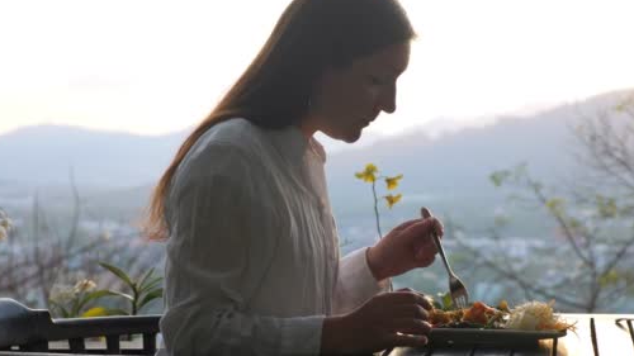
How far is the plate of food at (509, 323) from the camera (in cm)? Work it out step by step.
Opposite edges: (433, 325), (574, 324)
Actual size ≈ 23.4 cm
Size in pixels = √((574 - 433)² + (325 - 324)²) = 141 px
Focal length ≈ 960 px
Distance = focal length × actual size / size in pixels = 960 × 23.4 / 141 = 159.3 cm
